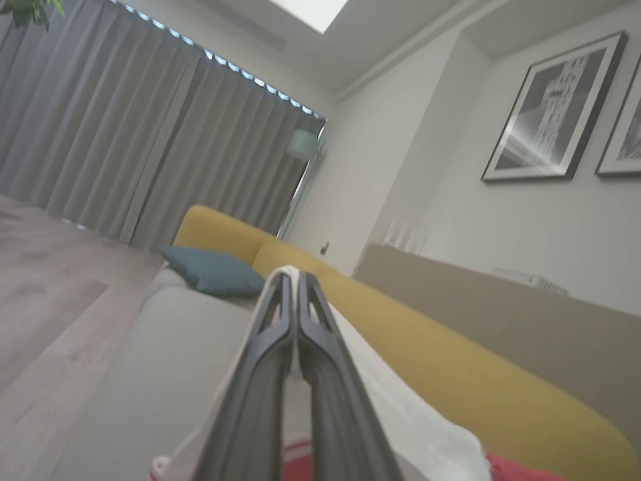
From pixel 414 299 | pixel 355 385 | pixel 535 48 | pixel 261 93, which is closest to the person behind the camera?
pixel 355 385

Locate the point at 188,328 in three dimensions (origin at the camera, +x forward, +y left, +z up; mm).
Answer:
(934, 393, -262)

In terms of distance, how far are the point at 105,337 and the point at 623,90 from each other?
2258mm

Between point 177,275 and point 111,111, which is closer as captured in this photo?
point 177,275

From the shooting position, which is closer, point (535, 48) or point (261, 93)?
point (535, 48)

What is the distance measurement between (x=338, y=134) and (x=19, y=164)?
2.993 m

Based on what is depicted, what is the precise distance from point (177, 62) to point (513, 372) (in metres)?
3.681

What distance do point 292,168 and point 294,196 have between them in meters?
0.313

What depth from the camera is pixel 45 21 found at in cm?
216.3

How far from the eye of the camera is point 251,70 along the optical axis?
3.378 m

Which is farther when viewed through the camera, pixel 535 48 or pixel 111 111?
pixel 111 111

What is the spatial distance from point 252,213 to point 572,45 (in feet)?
9.295

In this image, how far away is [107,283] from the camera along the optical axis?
74.61 inches

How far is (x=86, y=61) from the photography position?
2.874 meters

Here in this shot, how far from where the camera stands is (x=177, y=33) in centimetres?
311.1

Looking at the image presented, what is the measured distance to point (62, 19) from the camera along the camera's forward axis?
2.770 metres

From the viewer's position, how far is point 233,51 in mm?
3292

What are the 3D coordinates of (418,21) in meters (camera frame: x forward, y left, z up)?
(2.301, -0.666, 1.491)

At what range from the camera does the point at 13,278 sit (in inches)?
55.90

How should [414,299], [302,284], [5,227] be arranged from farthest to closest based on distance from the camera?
[5,227] > [414,299] > [302,284]

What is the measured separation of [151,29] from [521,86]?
321.3 centimetres

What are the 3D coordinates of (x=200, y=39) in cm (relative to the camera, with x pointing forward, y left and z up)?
(317.1, 118.0, 198.4)

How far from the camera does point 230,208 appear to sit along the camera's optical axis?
348.0 cm
